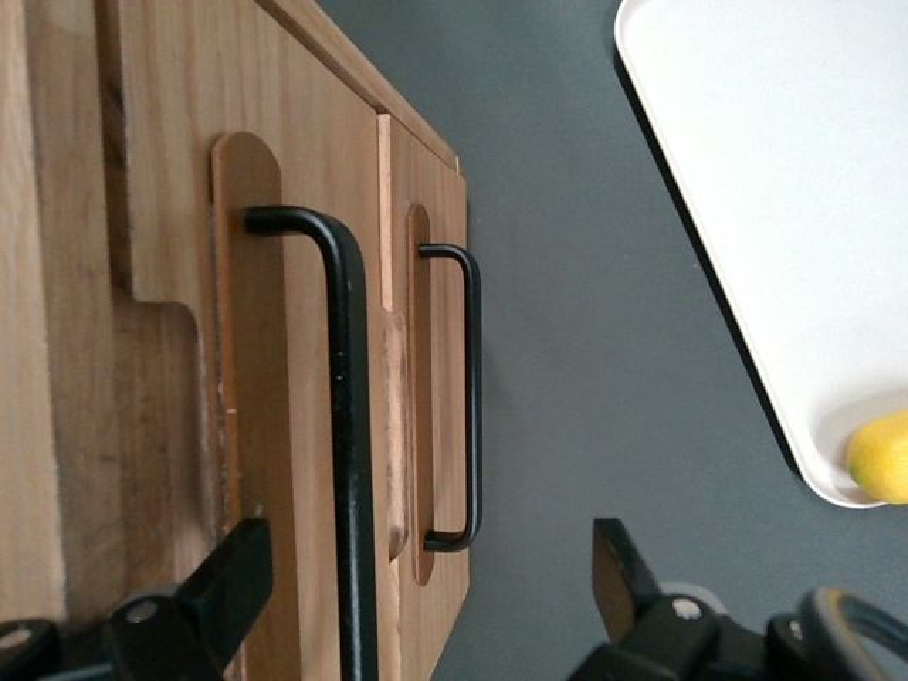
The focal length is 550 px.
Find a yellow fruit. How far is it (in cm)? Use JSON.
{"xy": [877, 447], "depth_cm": 32.9}
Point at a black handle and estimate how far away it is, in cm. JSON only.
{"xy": [446, 542], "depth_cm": 30.3}
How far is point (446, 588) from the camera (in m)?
0.364
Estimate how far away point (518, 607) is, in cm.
43.7
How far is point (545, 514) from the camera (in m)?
0.425
